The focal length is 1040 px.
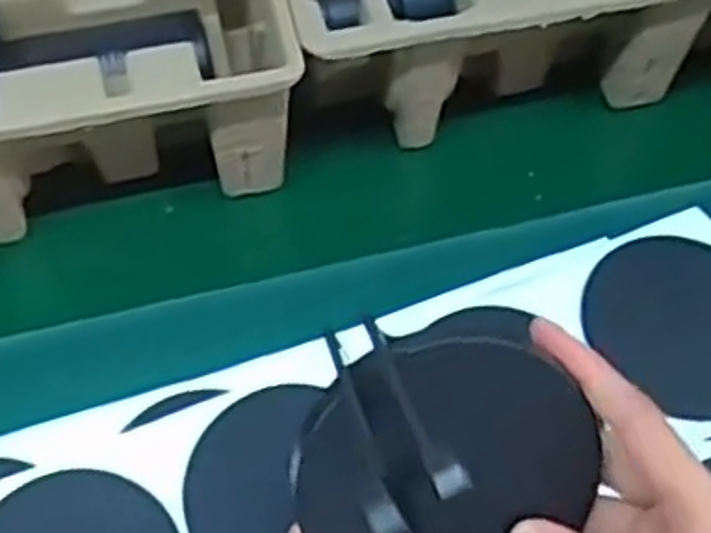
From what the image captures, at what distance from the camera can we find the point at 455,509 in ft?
1.451

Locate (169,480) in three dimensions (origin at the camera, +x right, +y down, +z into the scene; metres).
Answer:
(-0.081, 0.093, 0.458)

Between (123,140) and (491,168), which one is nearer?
(123,140)

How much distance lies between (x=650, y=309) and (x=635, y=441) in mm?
192

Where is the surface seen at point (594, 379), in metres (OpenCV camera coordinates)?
(0.076, 0.036, 0.335)

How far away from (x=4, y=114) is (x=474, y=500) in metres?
0.265

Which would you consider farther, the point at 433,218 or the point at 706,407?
the point at 433,218

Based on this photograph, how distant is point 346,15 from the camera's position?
1.723ft

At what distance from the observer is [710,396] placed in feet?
1.619

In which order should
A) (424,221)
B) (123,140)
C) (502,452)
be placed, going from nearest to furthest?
(502,452)
(123,140)
(424,221)

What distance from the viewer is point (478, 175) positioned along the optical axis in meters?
0.597

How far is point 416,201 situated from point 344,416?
0.175 m

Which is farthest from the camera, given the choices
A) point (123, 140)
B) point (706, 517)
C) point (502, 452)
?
point (123, 140)

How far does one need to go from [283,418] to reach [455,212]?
0.617ft

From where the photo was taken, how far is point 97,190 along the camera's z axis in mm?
567

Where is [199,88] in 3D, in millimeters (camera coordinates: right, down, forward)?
(-71, -82, 468)

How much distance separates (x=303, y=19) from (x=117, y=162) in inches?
5.35

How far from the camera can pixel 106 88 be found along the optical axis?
18.52 inches

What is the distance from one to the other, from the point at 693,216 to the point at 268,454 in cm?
25.0

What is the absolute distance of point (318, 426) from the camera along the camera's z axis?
0.461m

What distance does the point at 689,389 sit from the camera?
1.618 feet

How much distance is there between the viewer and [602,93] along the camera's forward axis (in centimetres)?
60.6
